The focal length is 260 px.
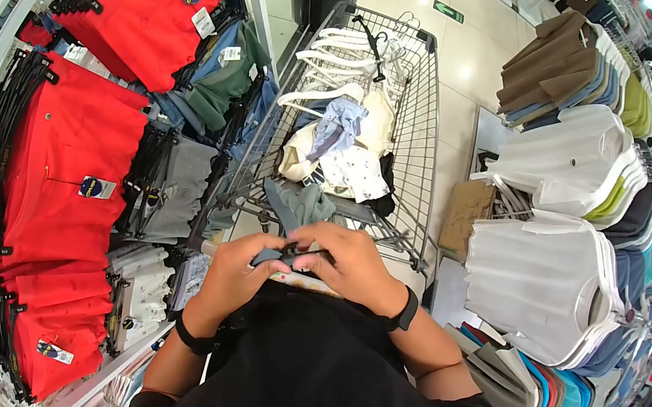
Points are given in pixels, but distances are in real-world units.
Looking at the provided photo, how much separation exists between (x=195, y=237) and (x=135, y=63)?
342 millimetres

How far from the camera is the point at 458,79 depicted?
1.568m

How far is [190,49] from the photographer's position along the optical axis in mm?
428

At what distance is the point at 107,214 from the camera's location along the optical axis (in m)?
0.377

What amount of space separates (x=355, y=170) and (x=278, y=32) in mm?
1214

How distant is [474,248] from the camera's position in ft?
3.377

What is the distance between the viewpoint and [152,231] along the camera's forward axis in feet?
1.850

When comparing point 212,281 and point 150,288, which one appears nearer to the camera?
point 212,281

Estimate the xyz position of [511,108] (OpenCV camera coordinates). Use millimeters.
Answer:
(1026, -502, 1098)

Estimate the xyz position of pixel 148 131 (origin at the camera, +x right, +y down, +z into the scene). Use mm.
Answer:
(-429, -173, 513)

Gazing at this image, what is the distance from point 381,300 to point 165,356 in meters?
0.313

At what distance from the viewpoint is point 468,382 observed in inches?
10.37

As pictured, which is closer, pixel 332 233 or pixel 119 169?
pixel 332 233

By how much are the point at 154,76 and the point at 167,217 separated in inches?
15.49

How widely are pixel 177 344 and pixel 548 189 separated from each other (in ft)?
3.448

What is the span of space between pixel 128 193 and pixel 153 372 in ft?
1.261

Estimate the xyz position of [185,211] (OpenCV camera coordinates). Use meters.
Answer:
(-0.429, 0.028, 0.722)

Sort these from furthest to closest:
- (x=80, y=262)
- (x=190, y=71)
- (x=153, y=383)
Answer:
(x=190, y=71)
(x=80, y=262)
(x=153, y=383)

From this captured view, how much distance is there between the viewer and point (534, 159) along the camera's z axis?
1.101 meters

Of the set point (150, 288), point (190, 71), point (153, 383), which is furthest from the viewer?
point (150, 288)

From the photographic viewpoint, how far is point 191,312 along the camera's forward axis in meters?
0.280

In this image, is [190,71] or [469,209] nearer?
[190,71]

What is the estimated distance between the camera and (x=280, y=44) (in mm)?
1426
